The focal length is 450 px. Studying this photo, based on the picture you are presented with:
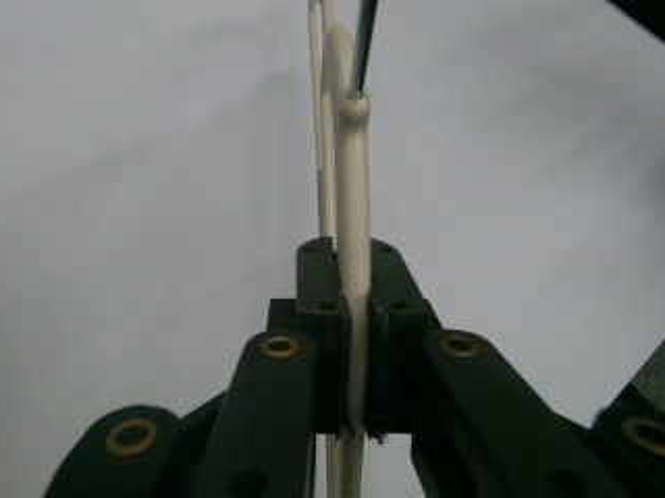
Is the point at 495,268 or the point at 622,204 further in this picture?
the point at 622,204

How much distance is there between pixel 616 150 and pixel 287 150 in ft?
0.84

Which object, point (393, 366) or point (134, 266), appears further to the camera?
point (134, 266)

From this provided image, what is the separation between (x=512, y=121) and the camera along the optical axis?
0.34m

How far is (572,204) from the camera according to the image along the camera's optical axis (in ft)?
1.04

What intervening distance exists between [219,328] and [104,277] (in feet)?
0.20

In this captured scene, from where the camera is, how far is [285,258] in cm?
23.9

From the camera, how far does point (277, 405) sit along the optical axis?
0.06 metres

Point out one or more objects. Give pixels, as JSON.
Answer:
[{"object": "hanger bar", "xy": [354, 258]}]

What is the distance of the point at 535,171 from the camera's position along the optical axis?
0.32 meters

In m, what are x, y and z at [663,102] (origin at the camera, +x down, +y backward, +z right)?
(-0.125, -0.404, 0.281)

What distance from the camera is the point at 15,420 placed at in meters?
0.17

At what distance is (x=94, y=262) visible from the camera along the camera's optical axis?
0.21 metres

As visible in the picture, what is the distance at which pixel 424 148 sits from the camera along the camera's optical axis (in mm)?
306

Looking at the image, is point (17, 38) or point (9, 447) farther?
point (17, 38)

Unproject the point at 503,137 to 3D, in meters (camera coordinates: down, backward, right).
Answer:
(-0.079, -0.331, 0.121)

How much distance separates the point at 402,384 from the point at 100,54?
0.29 m

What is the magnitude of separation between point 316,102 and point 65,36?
0.17 meters
